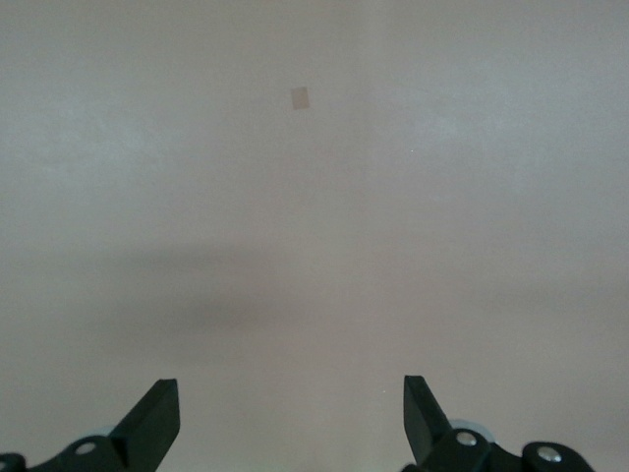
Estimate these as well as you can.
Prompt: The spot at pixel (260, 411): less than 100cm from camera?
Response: Yes

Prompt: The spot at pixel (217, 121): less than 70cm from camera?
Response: Yes

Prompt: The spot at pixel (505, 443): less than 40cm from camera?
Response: No

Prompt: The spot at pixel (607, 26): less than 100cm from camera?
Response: Yes

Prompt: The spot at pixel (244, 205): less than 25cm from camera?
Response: No

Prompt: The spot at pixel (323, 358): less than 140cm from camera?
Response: Yes

